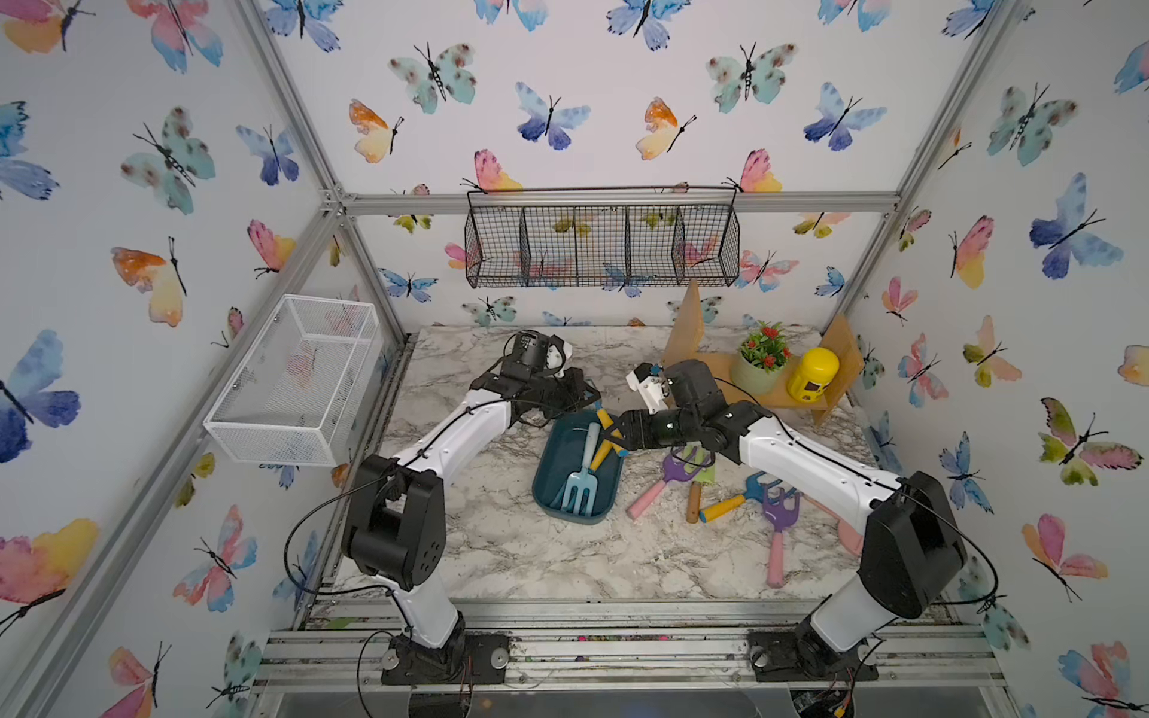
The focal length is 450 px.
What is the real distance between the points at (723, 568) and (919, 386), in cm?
55.4
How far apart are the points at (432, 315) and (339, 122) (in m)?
0.488
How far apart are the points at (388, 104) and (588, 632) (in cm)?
101.4
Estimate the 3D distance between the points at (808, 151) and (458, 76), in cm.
68.1
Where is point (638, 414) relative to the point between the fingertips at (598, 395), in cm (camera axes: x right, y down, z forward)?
6.3, 2.6, -14.3
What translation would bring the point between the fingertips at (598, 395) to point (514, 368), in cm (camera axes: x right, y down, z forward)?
-13.5, -4.8, -16.6
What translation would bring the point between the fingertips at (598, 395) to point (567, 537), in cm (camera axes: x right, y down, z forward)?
-6.2, 28.1, 1.3
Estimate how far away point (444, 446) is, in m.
0.529
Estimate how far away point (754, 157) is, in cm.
91.8
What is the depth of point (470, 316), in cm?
123.3
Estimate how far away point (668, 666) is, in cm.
75.0
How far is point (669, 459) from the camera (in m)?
0.979
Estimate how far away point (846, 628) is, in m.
0.599
